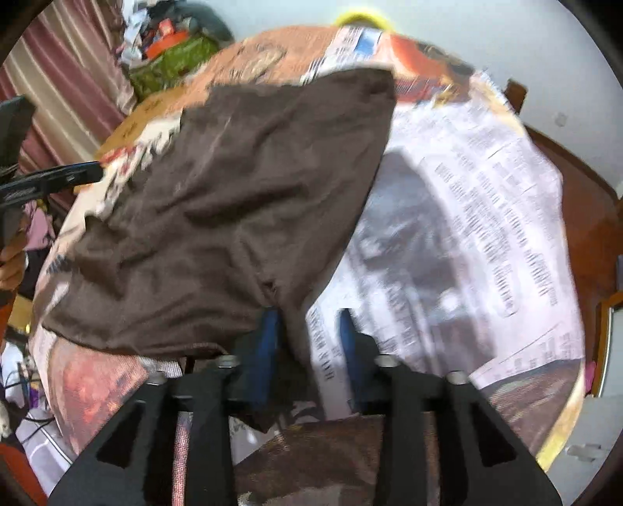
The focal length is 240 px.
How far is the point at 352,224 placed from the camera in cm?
15.2

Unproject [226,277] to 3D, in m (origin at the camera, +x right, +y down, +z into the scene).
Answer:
(-0.047, 0.011, 0.142)

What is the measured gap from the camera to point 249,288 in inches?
5.54

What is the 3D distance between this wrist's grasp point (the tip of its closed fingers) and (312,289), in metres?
0.025

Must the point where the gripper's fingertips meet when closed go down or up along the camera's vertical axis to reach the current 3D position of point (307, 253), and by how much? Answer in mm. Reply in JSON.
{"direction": "up", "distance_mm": 40}

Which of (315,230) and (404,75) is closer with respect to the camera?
(315,230)

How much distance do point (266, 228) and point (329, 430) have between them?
0.130m

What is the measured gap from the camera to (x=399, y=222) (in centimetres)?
14.4

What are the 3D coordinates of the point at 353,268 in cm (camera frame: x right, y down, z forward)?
(3.0, 0.6, 14.5)

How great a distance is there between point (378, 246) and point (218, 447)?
13.3cm

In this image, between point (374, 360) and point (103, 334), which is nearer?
point (374, 360)

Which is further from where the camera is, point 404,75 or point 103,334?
point 404,75

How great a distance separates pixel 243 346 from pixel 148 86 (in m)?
1.885

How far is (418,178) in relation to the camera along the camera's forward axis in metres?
0.150

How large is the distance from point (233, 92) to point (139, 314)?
0.265 m

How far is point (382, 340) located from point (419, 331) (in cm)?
2.3

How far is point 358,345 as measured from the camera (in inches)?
3.51

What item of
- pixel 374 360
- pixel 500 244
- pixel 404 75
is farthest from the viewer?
pixel 404 75

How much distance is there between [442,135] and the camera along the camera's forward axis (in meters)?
0.167

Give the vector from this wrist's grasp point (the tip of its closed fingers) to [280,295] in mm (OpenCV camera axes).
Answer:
(-15, -16, 7)

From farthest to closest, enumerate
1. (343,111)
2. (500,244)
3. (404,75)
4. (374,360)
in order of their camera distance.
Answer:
(404,75)
(343,111)
(500,244)
(374,360)

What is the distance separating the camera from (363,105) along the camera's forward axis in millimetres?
189

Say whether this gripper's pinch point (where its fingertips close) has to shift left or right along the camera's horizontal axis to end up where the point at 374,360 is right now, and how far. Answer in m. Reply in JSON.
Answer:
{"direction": "right", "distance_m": 0.025}

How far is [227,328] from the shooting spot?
0.129 m

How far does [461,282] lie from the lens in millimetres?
121

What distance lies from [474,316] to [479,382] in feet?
0.135

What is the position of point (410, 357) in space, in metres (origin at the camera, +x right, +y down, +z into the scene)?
(0.060, 0.055, 0.118)
